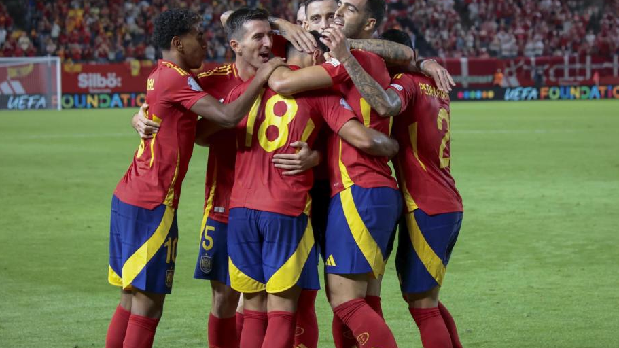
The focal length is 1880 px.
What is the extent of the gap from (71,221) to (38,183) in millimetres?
6025

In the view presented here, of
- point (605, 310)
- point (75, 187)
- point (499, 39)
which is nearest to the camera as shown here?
point (605, 310)

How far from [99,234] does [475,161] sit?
13082mm

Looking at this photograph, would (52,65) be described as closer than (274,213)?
No

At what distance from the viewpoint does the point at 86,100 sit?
63888mm

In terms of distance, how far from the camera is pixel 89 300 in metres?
13.4

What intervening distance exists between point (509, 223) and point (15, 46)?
48.0 meters

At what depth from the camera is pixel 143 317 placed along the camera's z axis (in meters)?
8.86

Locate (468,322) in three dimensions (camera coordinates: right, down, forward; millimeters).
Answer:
(1029, 961, 12146)

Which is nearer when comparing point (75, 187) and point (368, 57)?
point (368, 57)

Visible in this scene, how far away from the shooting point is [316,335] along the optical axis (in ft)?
30.4

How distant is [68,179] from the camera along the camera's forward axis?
26942 mm

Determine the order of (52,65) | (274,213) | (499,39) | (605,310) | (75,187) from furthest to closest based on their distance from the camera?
(499,39)
(52,65)
(75,187)
(605,310)
(274,213)

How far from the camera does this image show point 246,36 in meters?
8.87

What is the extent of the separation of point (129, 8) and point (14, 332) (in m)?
62.7

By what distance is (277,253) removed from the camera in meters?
8.46

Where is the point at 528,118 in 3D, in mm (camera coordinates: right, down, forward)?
(5850, -1476, 50026)

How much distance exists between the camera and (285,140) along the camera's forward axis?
342 inches

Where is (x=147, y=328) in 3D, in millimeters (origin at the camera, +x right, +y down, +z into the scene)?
(-765, 728, 8844)

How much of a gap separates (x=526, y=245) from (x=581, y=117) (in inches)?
1301

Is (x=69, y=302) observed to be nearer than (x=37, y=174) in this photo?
Yes

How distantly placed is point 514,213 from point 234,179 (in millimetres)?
11613

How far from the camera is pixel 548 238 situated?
17856 millimetres
